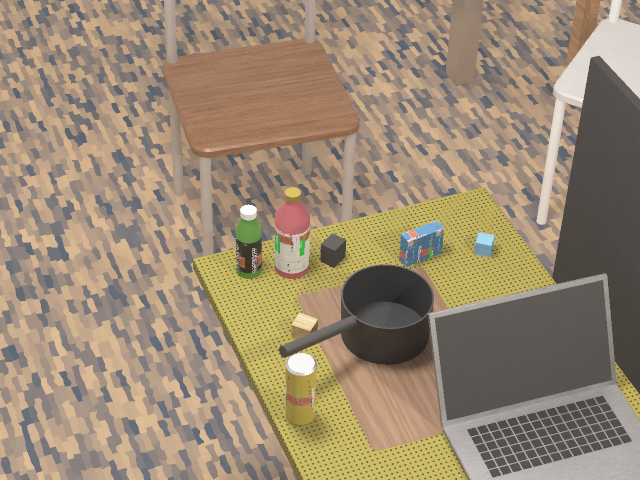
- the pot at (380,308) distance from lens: 9 ft
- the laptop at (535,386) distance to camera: 9 ft
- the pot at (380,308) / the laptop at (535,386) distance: 1 ft
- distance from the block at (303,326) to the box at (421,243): 1 ft
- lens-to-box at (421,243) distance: 9 ft
